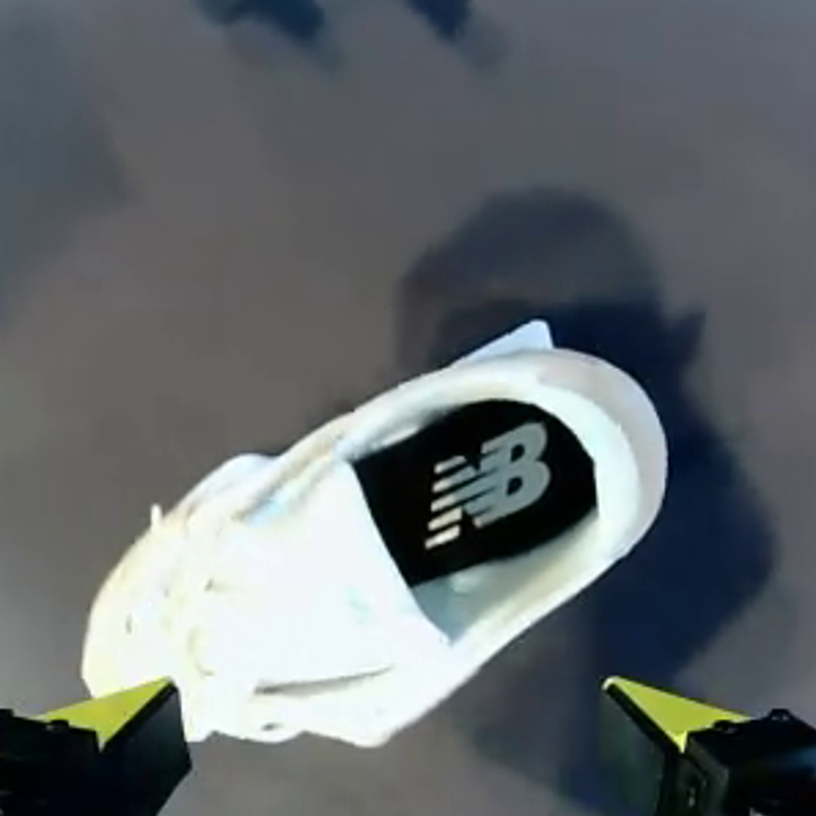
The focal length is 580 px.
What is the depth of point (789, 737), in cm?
6.3
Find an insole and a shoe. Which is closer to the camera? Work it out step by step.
Insole: at (493, 476), depth ≈ 21.8 cm
Shoe: at (333, 581), depth ≈ 17.1 cm
Comparison: 17.1 < 21.8
Closer to the camera: shoe
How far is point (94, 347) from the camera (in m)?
0.285
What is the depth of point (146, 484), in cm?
29.1
